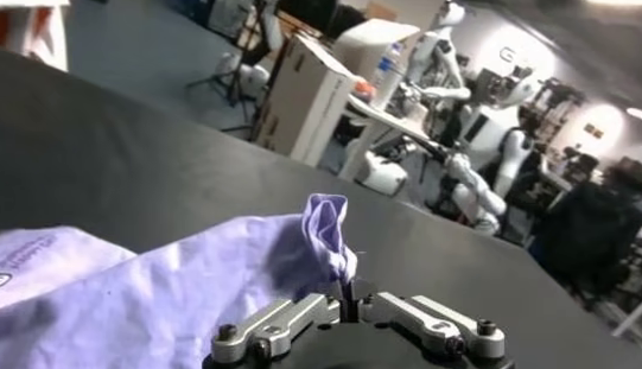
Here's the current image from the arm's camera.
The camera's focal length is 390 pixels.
Checking: how far is point 18,103 from my camera right now?
A: 43.1cm
B: 24.8cm
C: 8.2cm
D: 14.3cm
-> A
Tell me how far into the scene the cloth located at 127,318 sits, measured from the camera.
A: 73.4cm
B: 132.2cm
C: 22.7cm
D: 40.8cm
-> C
Compute the depth of point 236,195 in camera coordinates.
A: 32.8cm
B: 48.3cm
C: 71.2cm
-> B
In this picture, how far from the camera is point 239,11?
A: 910.1cm
B: 2278.3cm
C: 575.2cm
D: 1440.0cm
-> C
